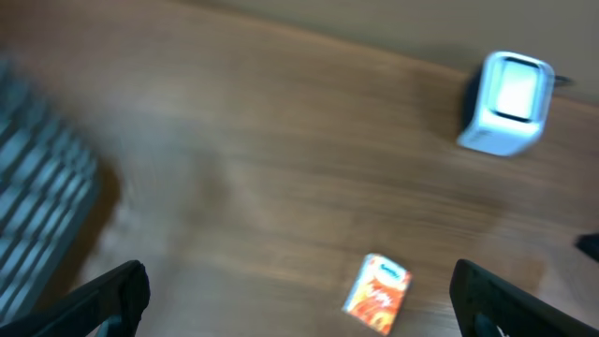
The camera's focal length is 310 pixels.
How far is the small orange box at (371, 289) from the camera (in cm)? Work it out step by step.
True size ~ 5.7 cm
Edge pixels: (355, 282), (401, 303)
Size in pixels = sqrt((401 - 355)**2 + (303 - 282)**2) = 51 px
Depth = focal length * true size / size in pixels = 310 * 5.7 / 51 = 34.6 cm
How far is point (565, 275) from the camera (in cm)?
40.2
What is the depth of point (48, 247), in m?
0.285
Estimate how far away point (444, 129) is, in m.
0.459
